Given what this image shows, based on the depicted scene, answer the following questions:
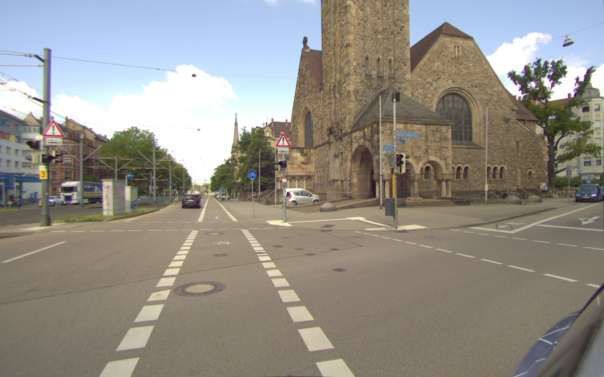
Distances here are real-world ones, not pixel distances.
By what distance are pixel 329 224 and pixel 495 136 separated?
31589 mm

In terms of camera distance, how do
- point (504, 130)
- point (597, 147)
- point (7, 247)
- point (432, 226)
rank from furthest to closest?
point (597, 147) → point (504, 130) → point (432, 226) → point (7, 247)

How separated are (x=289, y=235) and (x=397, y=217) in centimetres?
779

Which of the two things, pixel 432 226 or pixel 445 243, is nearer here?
pixel 445 243

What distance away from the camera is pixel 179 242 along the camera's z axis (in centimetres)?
974

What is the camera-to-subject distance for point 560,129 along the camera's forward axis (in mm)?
55205

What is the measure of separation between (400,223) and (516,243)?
6.17 meters

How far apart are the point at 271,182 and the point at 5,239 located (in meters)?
42.5

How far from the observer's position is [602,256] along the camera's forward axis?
686 cm

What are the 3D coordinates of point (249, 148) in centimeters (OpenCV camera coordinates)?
(-833, -605, 5373)

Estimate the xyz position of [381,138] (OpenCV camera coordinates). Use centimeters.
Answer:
(659, -353, 2455)

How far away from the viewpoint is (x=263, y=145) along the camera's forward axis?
52.2 meters

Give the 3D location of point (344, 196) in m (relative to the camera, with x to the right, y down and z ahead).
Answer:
(4.57, 1.07, 30.90)

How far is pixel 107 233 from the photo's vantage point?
11.5m

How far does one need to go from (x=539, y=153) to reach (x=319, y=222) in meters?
38.7

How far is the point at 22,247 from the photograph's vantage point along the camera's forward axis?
8.64 metres

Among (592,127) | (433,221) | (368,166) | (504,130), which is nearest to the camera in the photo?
(433,221)

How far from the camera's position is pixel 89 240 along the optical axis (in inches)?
395

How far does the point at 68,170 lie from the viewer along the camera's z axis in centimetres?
7890

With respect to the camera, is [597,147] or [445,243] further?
[597,147]

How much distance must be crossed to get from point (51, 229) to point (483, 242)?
15862mm

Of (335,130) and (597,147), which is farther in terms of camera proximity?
(597,147)

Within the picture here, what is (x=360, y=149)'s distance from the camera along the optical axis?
28.8 meters
